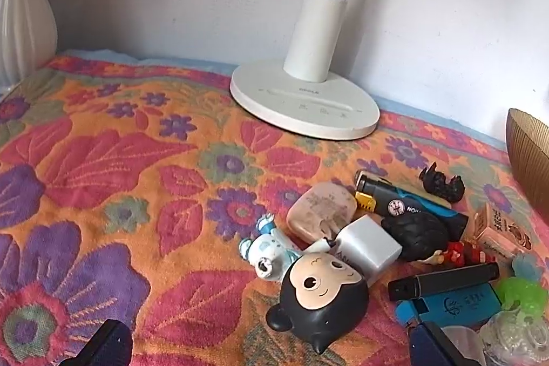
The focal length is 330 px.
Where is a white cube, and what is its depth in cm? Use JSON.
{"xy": [372, 253], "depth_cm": 16.1}
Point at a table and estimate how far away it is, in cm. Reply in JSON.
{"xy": [1, 201], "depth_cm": 15.4}
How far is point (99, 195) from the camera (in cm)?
17.9
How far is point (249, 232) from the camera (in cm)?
18.7
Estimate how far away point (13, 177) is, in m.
0.170
